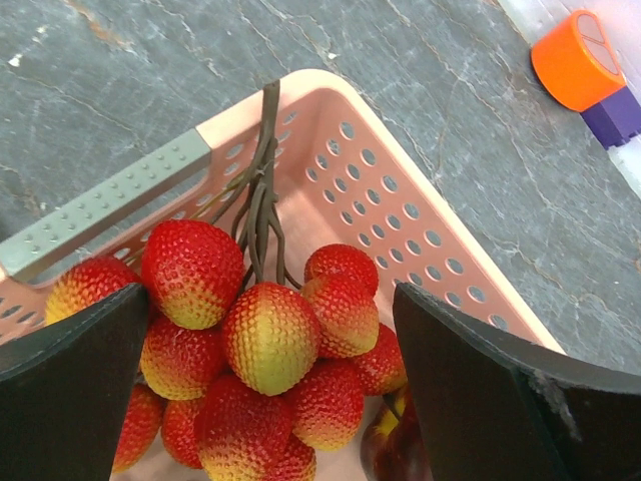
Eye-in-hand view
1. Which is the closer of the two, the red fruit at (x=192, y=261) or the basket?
the red fruit
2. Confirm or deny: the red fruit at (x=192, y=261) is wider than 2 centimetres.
yep
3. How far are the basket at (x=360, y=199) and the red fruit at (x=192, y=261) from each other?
10 centimetres
